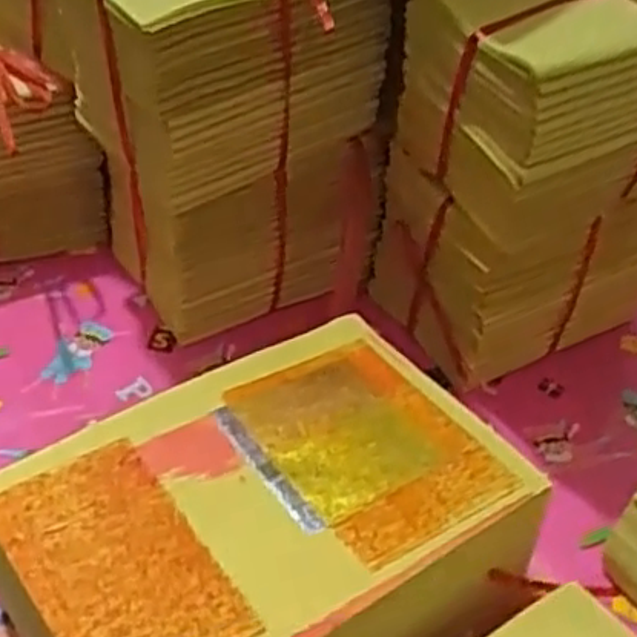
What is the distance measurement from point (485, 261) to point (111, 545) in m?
0.270

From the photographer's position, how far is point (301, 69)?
53.1cm

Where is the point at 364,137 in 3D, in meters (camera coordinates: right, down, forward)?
(0.029, -0.116, 0.596)

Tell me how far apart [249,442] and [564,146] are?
0.729 ft

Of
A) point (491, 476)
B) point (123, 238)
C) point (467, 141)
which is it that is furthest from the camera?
point (123, 238)

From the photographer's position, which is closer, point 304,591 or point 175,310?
point 304,591

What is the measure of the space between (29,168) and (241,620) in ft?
1.182

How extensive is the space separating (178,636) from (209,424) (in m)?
0.114

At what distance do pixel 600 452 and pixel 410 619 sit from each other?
223 millimetres

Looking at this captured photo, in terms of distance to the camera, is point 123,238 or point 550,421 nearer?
point 550,421

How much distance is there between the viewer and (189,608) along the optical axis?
0.401 m

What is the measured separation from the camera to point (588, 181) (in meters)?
0.519

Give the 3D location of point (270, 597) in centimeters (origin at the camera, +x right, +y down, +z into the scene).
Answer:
(-2.0, 11.9, 40.7)

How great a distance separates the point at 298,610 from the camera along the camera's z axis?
403mm

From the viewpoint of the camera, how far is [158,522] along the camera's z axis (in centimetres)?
43.3

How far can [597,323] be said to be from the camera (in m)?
0.665

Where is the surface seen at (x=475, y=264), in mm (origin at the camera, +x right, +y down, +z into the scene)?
(94, -32, 565)

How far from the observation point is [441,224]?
58.9 cm

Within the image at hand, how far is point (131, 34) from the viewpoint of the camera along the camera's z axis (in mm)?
468

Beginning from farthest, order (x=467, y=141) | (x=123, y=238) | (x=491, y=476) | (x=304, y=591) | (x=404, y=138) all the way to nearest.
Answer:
(x=123, y=238) → (x=404, y=138) → (x=467, y=141) → (x=491, y=476) → (x=304, y=591)

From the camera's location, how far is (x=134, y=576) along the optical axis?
16.22 inches

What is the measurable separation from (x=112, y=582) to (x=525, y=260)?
11.69 inches

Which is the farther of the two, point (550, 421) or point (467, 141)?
point (550, 421)
